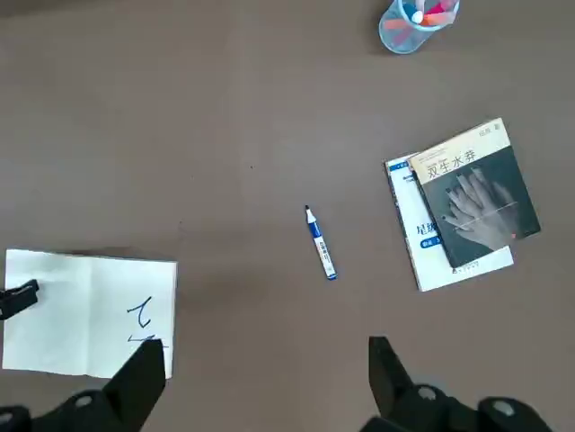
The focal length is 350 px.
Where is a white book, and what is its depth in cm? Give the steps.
Location: (101, 306)
Endpoints: (84, 374), (93, 257)
Size in pixels = √((93 − 84)² + (374 − 257)²) = 117 px
Actual size ≈ 20.7 cm
Distance from the camera = focal length × actual size / size in pixels = 350 × 20.7 / 117 = 61.9 cm
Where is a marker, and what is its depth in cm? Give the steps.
Location: (312, 222)
Endpoints: (306, 205), (333, 279)
Size in pixels = √((333 − 306)² + (279 − 205)²) = 79 px
Actual size ≈ 13.8 cm
Distance from the camera = focal length × actual size / size in pixels = 350 × 13.8 / 79 = 61.1 cm
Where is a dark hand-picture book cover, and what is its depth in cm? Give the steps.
Location: (482, 211)
Endpoints: (454, 137), (499, 248)
Size in pixels = √((499 − 454)² + (248 − 137)²) = 120 px
Actual size ≈ 20.8 cm
Distance from the camera = focal length × actual size / size in pixels = 350 × 20.8 / 120 = 60.7 cm
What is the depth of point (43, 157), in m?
0.588
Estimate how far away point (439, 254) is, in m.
0.610
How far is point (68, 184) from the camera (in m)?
0.592
